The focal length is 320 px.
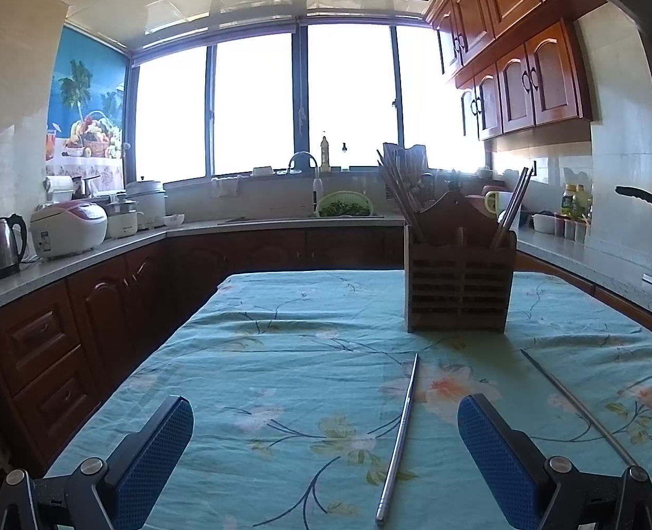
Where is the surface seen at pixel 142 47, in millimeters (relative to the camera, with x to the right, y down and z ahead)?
(-1190, -1493, 1620)

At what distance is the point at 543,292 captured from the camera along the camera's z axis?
53.3cm

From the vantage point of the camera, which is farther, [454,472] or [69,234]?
[69,234]

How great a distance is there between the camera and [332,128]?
76.13 inches

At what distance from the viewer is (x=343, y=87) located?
187.4 cm

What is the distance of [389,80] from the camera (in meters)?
1.877

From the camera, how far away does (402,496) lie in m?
0.168

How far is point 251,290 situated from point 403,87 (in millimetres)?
1896

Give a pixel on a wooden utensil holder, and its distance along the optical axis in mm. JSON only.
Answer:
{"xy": [460, 281], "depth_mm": 380}

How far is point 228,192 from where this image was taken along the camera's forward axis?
1825mm

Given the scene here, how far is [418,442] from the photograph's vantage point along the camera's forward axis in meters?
0.217

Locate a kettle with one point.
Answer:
[5, 245]

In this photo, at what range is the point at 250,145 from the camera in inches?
75.48

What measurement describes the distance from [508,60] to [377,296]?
1464 mm

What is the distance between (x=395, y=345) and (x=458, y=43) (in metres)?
1.838

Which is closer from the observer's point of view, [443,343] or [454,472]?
[454,472]

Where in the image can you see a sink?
[286, 219]

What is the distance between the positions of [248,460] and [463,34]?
1.963m

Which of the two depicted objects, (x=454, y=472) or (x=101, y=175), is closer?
(x=454, y=472)

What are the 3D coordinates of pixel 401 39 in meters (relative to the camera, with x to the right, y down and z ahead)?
(0.491, -1.503, 1.797)
